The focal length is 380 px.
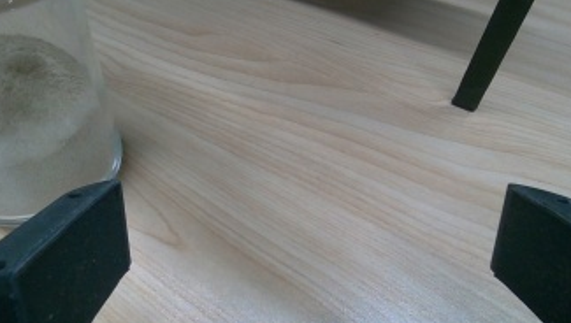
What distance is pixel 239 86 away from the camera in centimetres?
18.6

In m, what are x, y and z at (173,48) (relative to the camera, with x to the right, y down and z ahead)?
(-0.062, -0.062, 0.208)

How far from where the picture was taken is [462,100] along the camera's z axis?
0.607 ft

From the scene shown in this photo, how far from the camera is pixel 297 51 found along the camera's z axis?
0.214m

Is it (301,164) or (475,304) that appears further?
(301,164)

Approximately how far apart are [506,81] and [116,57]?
209mm

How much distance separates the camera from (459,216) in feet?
0.455

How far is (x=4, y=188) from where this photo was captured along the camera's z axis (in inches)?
4.25

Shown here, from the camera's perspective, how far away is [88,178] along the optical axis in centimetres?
12.3

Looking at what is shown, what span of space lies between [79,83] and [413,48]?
18.6 centimetres

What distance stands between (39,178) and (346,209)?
0.324ft

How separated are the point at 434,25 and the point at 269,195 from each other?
0.185m

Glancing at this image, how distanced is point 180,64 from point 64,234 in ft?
0.495

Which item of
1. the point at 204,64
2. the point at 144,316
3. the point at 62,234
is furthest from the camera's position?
the point at 204,64

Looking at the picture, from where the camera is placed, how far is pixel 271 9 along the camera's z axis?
0.828 ft

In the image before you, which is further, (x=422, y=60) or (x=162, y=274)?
(x=422, y=60)

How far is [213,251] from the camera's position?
0.120m

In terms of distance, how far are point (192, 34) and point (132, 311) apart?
0.165 metres

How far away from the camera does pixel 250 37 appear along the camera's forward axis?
0.730ft

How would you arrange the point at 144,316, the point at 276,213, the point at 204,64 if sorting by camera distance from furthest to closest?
the point at 204,64
the point at 276,213
the point at 144,316

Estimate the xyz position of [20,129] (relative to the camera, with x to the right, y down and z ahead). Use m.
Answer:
(-0.070, -0.009, 0.099)

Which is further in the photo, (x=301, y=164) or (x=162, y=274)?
(x=301, y=164)

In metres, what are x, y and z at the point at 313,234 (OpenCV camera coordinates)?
(0.009, 0.024, 0.128)
